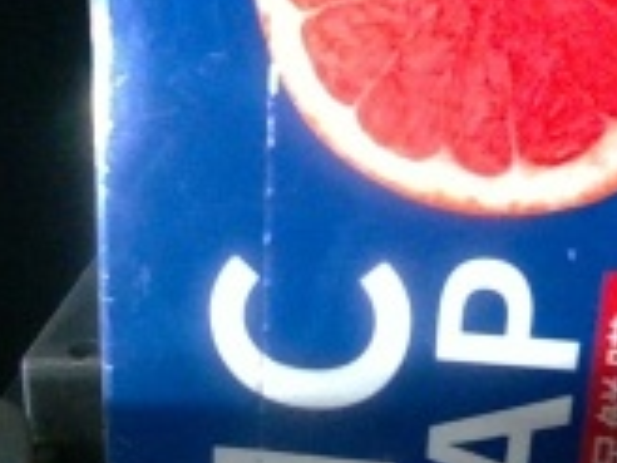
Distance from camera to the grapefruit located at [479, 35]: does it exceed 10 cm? No.
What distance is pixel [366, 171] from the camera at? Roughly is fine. 6 cm.
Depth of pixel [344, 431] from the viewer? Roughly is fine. 7 cm.
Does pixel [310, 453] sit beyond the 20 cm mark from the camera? No.
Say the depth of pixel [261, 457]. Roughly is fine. 7 cm.
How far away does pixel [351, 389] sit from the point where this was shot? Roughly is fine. 7 cm.
